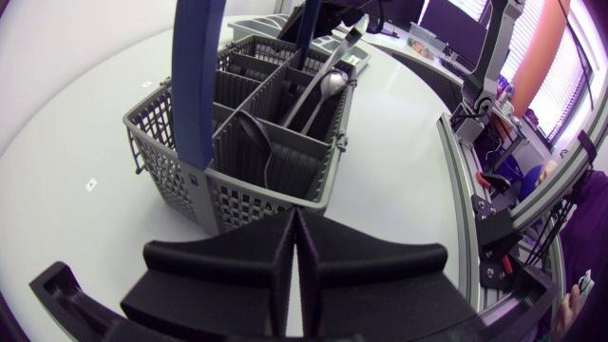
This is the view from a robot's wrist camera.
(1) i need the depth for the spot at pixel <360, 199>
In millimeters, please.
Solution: 266 millimeters
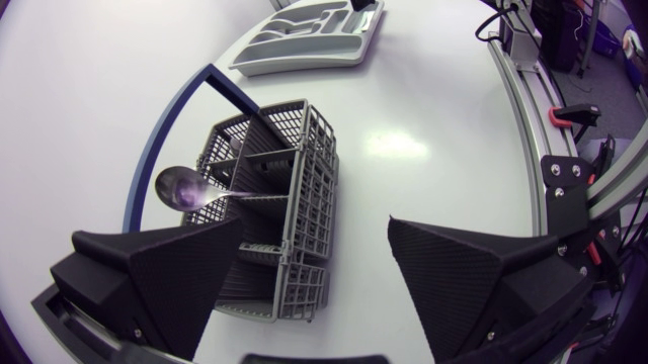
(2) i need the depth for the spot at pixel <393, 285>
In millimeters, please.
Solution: 221 millimeters
